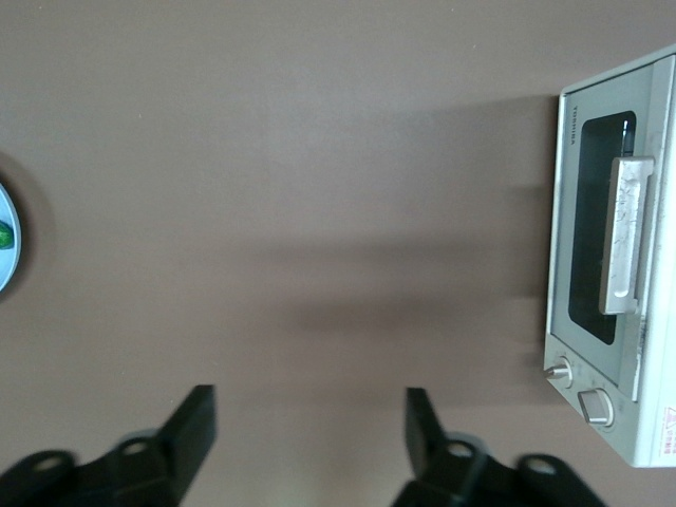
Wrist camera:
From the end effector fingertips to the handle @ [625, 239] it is 31.5 cm.
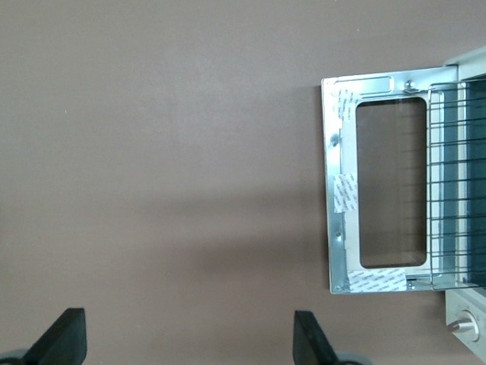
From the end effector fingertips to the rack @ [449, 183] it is 43.5 cm.
